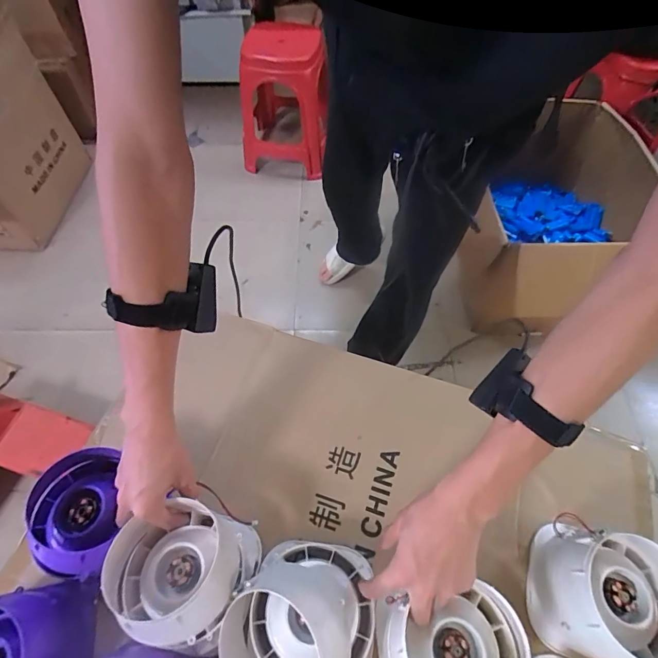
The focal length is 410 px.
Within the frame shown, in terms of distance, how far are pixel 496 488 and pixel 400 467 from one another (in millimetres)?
213

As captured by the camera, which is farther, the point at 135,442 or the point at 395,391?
the point at 395,391

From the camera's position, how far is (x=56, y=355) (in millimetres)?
1285

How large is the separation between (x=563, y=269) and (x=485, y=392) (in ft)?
2.513

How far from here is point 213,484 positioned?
1.785ft

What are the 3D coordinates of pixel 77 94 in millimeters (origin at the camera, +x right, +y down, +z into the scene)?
(-1000, -932, 1640)

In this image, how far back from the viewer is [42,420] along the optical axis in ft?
3.437

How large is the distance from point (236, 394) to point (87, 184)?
143.2 centimetres

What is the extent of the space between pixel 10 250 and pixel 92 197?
13.58 inches

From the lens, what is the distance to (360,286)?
55.53 inches

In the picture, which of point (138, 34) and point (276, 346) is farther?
point (276, 346)

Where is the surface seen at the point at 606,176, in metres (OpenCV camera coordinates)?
(0.880, -0.483, 1.306)

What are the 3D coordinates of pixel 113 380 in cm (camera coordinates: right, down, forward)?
(-63.4, 15.2, 121.1)

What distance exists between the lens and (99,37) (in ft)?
0.829

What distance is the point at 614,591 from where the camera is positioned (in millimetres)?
435

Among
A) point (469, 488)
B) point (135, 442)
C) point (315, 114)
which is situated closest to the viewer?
point (469, 488)

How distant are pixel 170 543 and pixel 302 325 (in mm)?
949

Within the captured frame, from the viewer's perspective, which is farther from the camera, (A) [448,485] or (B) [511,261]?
(B) [511,261]

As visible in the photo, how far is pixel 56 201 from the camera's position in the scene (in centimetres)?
149.7

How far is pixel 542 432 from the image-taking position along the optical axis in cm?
33.7

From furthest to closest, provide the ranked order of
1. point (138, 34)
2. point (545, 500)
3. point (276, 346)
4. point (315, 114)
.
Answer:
point (315, 114), point (276, 346), point (545, 500), point (138, 34)

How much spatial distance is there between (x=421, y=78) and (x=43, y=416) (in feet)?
3.738

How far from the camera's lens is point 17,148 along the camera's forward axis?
4.355 ft
